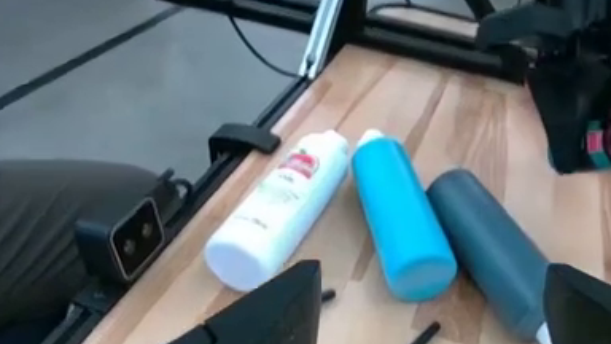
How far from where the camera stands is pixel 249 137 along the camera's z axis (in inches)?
19.29

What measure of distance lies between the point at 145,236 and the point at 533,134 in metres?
0.398

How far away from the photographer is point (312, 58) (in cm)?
61.1

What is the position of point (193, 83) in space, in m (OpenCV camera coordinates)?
(-0.465, -0.374, 2.320)

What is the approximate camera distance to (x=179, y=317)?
0.343 metres

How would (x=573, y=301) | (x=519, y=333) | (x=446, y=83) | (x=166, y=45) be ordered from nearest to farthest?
(x=573, y=301) < (x=519, y=333) < (x=446, y=83) < (x=166, y=45)

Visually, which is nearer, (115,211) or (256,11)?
(115,211)

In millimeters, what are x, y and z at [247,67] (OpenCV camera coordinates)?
(-253, -475, 2458)

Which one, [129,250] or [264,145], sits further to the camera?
[264,145]

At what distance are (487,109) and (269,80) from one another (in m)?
1.861

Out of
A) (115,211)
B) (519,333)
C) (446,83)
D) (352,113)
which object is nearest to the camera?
(519,333)

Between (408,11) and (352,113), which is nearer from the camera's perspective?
(352,113)

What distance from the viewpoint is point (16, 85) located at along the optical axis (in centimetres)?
226.2

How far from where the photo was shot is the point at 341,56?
25.85 inches

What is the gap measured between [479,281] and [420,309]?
0.150 ft

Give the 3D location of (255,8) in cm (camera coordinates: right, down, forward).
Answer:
(-6.3, -21.8, 72.0)

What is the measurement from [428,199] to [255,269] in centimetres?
14.8

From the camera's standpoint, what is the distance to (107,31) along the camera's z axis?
269.1 centimetres

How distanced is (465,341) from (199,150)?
1.690m

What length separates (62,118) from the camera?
6.815ft

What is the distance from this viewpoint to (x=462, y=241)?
360 millimetres

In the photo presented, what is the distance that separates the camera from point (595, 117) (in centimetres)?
33.1

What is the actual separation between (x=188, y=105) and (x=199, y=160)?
1.241 feet
